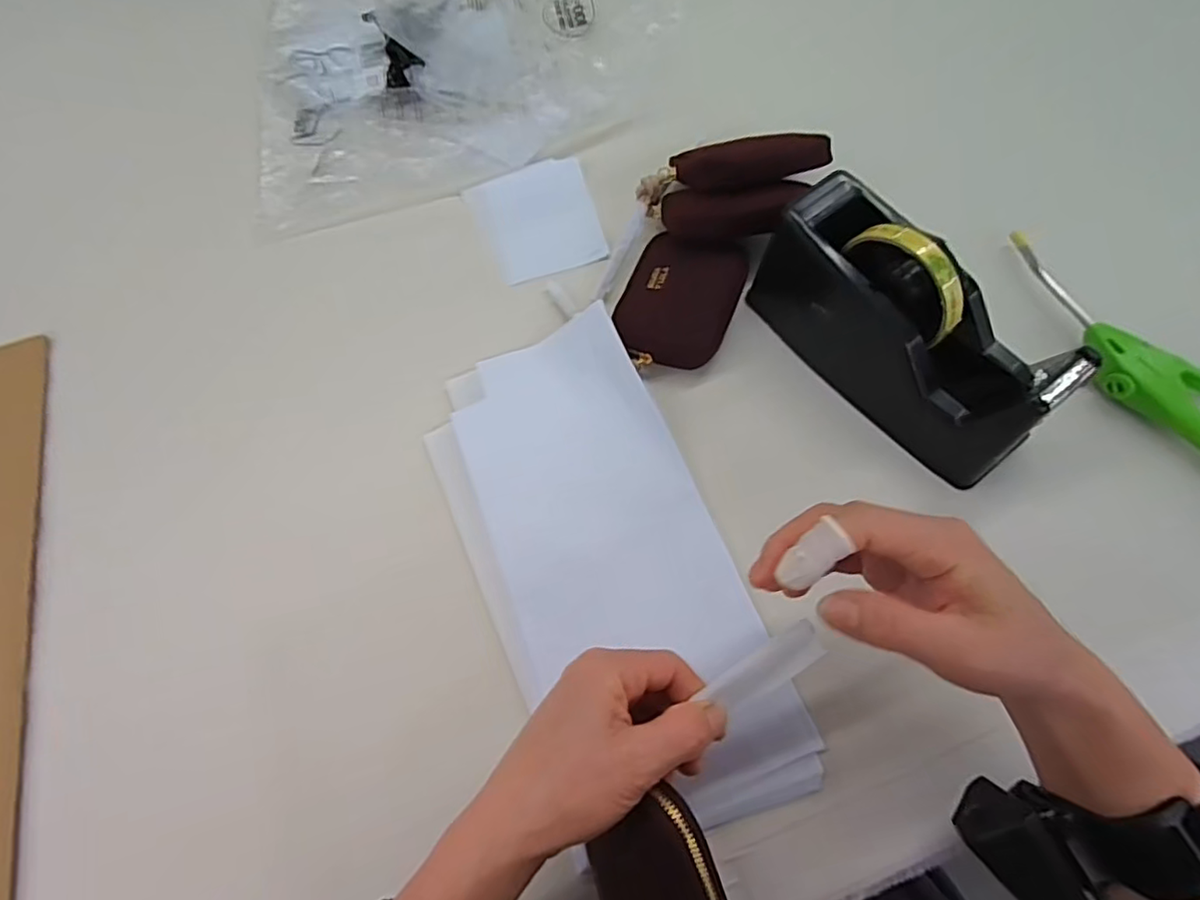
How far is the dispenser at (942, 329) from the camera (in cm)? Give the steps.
Edges: (775, 228), (1036, 427)
Physical size ≈ 21.0 cm
Size in pixels = sqrt((1036 - 775)^2 + (427 - 228)^2) = 328 px
Focal length ≈ 600 px
Distance = focal length * physical size / size in pixels = 600 * 21.0 / 328 = 38.4 cm
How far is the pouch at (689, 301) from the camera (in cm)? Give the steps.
Edges: (703, 245), (655, 364)
Physical size ≈ 9.6 cm
Size in pixels = sqrt((703 - 655)^2 + (364 - 245)^2) = 128 px
Distance = focal length * physical size / size in pixels = 600 * 9.6 / 128 = 45.0 cm
